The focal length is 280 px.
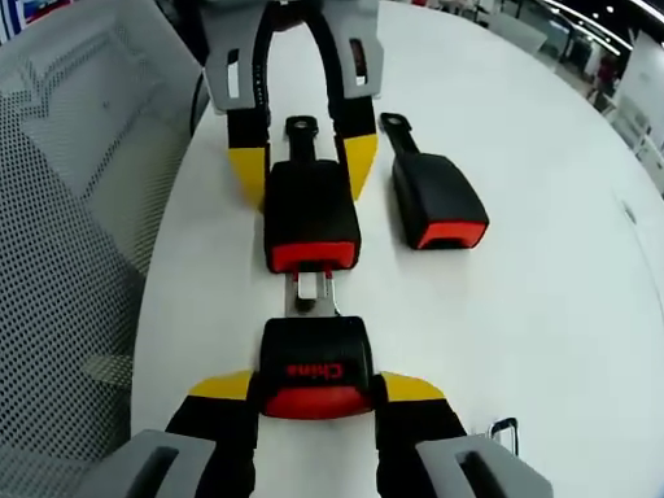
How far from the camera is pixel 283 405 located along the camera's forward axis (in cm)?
10.0

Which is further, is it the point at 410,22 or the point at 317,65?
the point at 410,22

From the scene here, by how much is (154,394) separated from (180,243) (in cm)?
10.1

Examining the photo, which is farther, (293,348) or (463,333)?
(463,333)

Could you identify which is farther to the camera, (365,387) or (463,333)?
(463,333)

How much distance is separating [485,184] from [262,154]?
194 mm

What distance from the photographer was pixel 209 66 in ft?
0.373

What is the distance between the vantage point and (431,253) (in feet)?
0.578

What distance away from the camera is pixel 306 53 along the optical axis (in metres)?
0.362

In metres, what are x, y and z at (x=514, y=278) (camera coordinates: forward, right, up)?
(0.170, 0.135, -0.022)

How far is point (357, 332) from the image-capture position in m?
0.120

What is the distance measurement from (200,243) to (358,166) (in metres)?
0.115

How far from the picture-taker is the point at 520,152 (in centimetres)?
26.1

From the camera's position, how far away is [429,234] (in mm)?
158

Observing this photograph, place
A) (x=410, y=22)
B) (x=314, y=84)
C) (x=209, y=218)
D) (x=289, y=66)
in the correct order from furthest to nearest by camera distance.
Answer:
(x=410, y=22) → (x=289, y=66) → (x=314, y=84) → (x=209, y=218)

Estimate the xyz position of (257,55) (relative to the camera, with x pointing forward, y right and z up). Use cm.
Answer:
(11.8, -3.8, 10.5)

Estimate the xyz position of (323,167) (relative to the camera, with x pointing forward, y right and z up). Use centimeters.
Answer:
(17.0, -0.5, 5.2)

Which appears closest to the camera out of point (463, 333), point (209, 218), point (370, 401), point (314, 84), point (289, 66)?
point (370, 401)

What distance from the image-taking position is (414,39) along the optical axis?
1.579ft

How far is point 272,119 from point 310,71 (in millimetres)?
137

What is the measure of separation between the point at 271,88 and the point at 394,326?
29.0 cm

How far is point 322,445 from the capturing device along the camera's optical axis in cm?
11.2

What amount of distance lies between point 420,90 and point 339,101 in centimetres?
24.0
